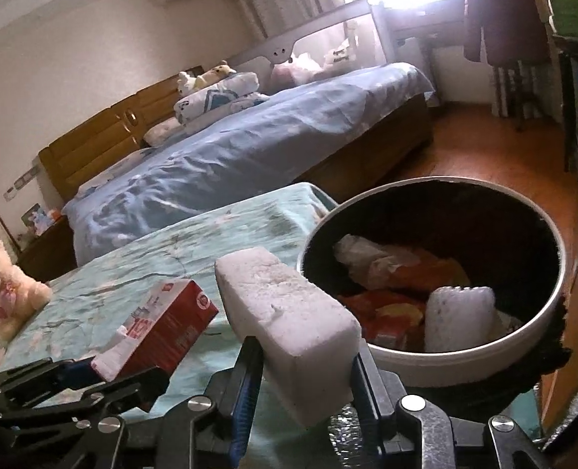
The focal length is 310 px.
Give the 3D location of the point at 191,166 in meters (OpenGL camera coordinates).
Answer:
(-0.258, 0.183, -0.780)

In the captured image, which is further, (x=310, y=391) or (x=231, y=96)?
(x=231, y=96)

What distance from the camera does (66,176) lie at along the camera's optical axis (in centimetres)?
205.4

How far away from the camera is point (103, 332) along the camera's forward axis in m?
0.33

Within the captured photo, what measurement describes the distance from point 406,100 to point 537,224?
1462 mm

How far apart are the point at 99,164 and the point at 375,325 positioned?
8.820 ft

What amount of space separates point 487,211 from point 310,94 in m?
0.99

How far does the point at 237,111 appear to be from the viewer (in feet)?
6.07

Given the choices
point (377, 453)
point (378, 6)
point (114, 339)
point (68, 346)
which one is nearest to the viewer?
point (377, 453)

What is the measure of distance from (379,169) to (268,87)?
146.4cm

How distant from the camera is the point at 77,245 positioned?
713 millimetres

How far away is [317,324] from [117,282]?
444 mm

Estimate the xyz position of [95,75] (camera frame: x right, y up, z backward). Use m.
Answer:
(-1.754, 1.501, -2.143)

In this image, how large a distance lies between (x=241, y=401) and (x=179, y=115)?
2155 millimetres

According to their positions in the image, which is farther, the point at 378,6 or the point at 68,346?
the point at 378,6

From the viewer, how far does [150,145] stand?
242.6cm

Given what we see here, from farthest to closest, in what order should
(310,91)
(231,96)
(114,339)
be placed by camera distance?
(231,96)
(310,91)
(114,339)

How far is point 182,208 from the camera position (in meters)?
0.73

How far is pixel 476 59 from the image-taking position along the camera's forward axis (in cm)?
142.3

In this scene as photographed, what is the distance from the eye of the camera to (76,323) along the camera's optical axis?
382 millimetres

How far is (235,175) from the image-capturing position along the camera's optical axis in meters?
0.82

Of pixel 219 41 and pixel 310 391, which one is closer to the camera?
pixel 310 391

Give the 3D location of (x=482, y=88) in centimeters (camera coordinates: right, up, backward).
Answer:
(147.1, 118.5, -187.0)
